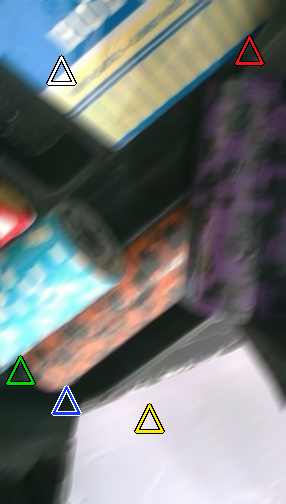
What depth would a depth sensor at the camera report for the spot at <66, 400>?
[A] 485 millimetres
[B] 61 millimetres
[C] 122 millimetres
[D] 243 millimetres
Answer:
[D]
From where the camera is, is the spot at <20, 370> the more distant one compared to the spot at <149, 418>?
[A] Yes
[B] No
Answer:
[B]
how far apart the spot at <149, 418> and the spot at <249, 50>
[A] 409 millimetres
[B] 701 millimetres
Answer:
[A]
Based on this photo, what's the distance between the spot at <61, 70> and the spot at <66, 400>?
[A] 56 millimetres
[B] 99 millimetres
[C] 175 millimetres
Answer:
[C]
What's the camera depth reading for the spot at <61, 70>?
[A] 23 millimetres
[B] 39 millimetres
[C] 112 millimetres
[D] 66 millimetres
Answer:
[C]
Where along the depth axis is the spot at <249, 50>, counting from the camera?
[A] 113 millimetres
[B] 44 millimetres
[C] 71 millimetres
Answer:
[A]
